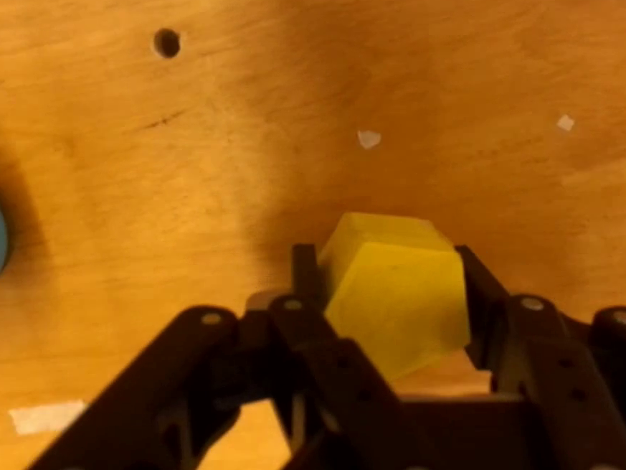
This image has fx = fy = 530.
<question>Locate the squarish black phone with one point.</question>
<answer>I can't find the squarish black phone in this picture.</answer>
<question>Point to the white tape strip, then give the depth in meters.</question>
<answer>(46, 416), 0.226 m</answer>
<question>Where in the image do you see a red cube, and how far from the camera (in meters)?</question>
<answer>No red cube in view, so I can't say.</answer>
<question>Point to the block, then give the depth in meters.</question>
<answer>(401, 301), 0.142 m</answer>
